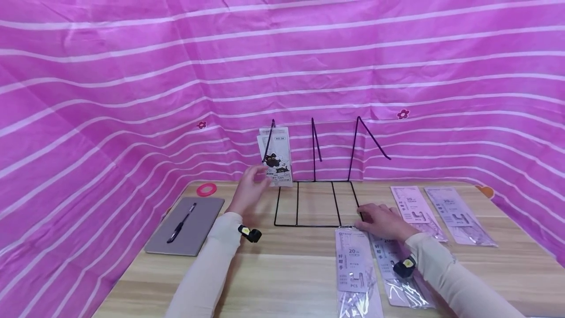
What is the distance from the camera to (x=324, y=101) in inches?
22.15

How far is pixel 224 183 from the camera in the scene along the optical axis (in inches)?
30.03

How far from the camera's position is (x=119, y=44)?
1.261 ft

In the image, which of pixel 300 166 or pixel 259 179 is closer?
pixel 259 179

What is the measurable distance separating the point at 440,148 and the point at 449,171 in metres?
0.129

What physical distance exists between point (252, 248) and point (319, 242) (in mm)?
177

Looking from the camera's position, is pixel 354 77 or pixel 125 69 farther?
pixel 354 77

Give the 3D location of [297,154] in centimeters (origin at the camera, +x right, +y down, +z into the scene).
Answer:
(4.0, -1.5, 68.1)

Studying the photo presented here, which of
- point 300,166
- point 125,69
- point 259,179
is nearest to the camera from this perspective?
point 125,69

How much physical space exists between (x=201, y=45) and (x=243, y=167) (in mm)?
415

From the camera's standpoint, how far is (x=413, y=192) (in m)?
0.668

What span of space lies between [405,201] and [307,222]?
0.314 meters

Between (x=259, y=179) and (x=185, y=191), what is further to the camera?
(x=185, y=191)

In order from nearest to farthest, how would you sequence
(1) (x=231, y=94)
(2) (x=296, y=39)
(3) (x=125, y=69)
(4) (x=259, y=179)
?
1. (3) (x=125, y=69)
2. (2) (x=296, y=39)
3. (1) (x=231, y=94)
4. (4) (x=259, y=179)

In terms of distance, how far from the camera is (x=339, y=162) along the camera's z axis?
0.689 m

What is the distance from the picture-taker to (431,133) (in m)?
0.590

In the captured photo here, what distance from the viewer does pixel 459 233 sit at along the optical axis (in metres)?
0.530

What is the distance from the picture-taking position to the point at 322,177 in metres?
0.738

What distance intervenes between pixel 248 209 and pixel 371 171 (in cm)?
43.3

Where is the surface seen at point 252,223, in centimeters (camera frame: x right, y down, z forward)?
(-9.9, 21.2, 60.8)

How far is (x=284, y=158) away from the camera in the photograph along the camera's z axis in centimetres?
58.8

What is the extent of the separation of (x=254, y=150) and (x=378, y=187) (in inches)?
17.46

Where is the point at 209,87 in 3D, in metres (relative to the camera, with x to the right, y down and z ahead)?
(-0.201, -0.209, 0.541)
